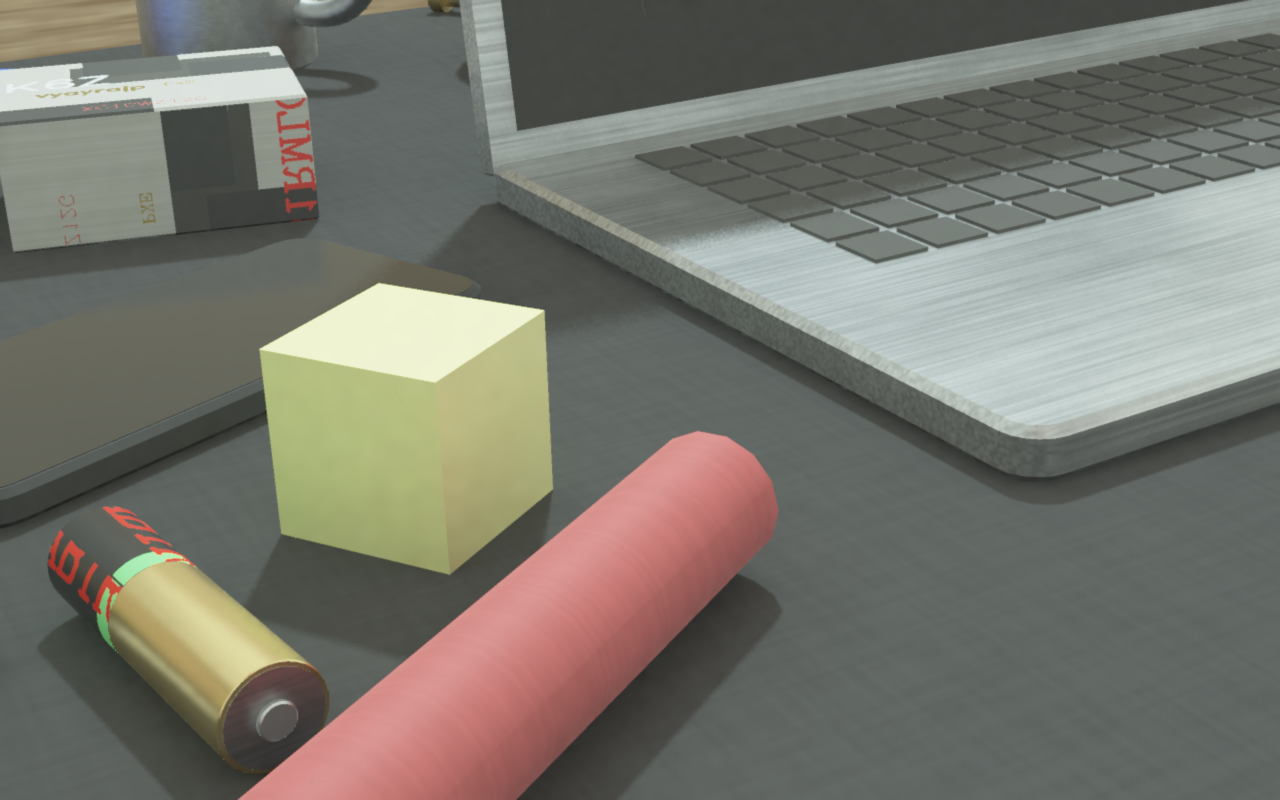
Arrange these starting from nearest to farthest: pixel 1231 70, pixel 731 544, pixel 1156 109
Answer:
1. pixel 731 544
2. pixel 1156 109
3. pixel 1231 70

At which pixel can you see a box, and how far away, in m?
(154, 148), 0.489 m

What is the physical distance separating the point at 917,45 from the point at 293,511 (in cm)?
32.3

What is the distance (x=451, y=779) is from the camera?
231mm

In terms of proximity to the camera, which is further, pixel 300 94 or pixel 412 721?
pixel 300 94

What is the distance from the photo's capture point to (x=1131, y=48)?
0.627m

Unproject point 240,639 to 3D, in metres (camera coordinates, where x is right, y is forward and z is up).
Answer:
(-0.059, 0.266, -0.035)

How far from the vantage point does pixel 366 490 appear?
0.321 metres

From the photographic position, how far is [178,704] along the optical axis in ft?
0.878

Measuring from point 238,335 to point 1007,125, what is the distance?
24.7 centimetres

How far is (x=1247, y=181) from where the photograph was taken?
482 millimetres

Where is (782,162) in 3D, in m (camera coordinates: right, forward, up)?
(0.040, 0.505, 0.067)

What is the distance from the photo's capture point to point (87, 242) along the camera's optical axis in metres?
0.493

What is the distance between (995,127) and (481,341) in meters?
0.260

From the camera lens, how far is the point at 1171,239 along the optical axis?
0.440 meters

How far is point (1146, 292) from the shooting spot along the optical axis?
407 millimetres

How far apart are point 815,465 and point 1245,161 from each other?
0.207 metres

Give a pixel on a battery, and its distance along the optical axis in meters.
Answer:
[189, 639], 0.269 meters

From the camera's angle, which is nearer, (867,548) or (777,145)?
(867,548)
